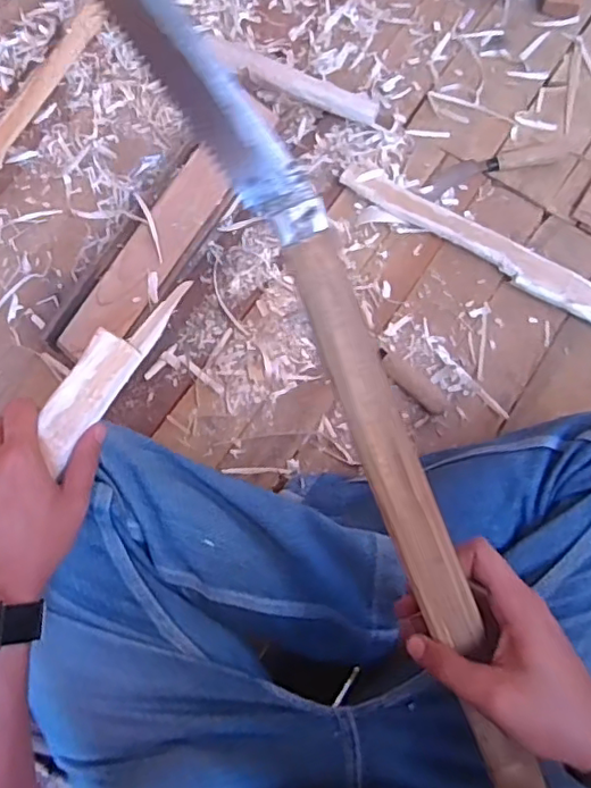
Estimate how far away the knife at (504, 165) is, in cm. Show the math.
Edges: (418, 191), (572, 147)
Real size across the line of sight ≈ 20.8 cm
Size in pixels = √((572 - 418)² + (191 - 147)²) = 160 px
Focal length ≈ 640 px
Depth = focal length × real size / size in pixels = 640 × 20.8 / 160 = 83.2 cm
